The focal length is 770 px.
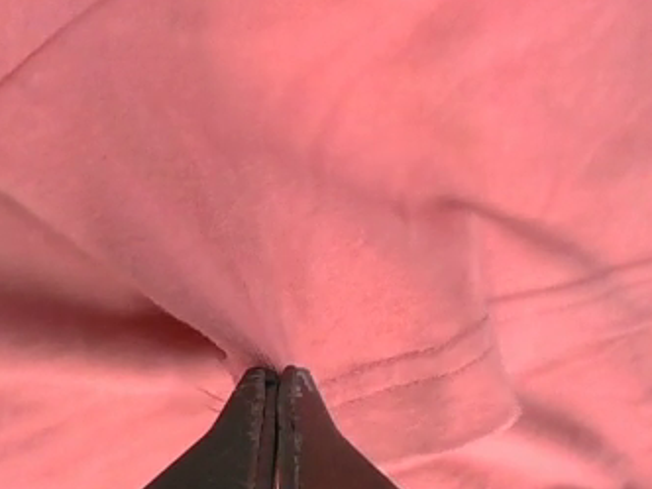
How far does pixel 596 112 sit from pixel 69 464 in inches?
6.34

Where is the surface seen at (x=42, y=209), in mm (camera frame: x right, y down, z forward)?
(-58, -7, 153)

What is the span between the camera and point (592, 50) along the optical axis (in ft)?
0.660

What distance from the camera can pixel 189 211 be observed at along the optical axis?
6.49 inches

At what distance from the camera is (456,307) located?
0.200 meters

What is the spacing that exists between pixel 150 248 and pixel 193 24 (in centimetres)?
4.7

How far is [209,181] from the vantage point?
16.6cm

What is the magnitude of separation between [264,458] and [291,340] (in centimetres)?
8.9

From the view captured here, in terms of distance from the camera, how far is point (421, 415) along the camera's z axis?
205 mm

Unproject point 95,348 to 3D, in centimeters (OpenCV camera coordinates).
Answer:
(-5.1, 2.3, 16.6)

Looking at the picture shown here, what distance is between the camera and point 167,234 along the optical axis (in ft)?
0.537

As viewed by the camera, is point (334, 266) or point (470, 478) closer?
point (334, 266)

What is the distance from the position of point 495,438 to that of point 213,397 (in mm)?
94

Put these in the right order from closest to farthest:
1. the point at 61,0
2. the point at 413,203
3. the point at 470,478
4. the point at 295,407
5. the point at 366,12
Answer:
the point at 295,407 < the point at 61,0 < the point at 366,12 < the point at 413,203 < the point at 470,478

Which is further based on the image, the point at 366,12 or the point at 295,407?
the point at 366,12

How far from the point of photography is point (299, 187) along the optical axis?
0.578 ft

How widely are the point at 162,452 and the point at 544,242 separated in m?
0.117

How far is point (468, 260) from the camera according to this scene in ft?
0.661

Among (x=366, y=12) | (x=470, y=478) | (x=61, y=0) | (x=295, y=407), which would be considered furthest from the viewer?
(x=470, y=478)

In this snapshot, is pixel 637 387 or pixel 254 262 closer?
pixel 254 262

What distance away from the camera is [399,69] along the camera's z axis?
7.09 inches

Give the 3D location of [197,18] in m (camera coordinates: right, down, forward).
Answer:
(-0.026, -0.045, 0.156)
